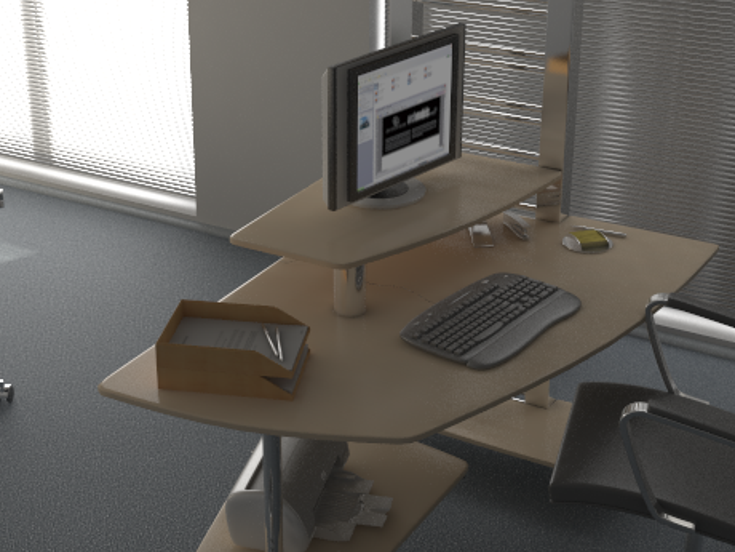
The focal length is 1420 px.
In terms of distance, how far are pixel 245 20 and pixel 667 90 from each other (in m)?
1.59

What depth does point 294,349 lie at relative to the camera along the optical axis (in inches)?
126

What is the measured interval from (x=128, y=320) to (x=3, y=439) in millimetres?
861

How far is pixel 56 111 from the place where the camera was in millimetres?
6075

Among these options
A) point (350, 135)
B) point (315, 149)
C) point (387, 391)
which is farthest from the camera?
point (315, 149)

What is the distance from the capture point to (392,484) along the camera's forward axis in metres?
3.65

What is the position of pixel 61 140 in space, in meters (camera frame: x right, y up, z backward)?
(-1.35, 0.60, -6.14)

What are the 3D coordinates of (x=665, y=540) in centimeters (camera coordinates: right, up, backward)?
(79, -70, -396)

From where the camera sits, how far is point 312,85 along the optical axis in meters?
5.30

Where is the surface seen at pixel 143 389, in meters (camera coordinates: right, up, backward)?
(-0.50, -0.26, -3.16)

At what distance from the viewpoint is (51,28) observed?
5903 millimetres

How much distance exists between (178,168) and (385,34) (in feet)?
3.95

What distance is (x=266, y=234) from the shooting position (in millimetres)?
3559

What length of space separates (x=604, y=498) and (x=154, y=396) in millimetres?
1009

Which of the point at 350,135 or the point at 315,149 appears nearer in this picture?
the point at 350,135

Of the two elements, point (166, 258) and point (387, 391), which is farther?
point (166, 258)

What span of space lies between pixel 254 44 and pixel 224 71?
19 centimetres

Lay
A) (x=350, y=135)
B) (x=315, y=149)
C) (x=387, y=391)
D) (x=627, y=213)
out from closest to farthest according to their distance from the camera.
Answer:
(x=387, y=391), (x=350, y=135), (x=627, y=213), (x=315, y=149)

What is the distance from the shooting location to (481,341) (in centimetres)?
336

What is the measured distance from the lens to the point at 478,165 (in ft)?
13.1

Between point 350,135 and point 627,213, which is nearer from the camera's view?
point 350,135

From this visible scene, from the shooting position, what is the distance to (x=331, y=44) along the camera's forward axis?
17.0 ft

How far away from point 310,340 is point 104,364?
1.59m
